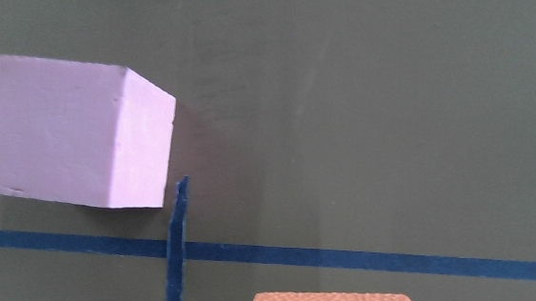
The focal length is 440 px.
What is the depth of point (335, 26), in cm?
24.9
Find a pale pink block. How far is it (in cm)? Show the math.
Location: (86, 128)
Opposite edges: (75, 203), (89, 63)
Size in pixels = √((89 - 75)² + (203 - 63)²) = 141 px
Real size ≈ 6.1 cm
Distance = focal length × real size / size in pixels = 440 × 6.1 / 141 = 19.0 cm
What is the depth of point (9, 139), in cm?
19.4
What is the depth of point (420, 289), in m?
0.24
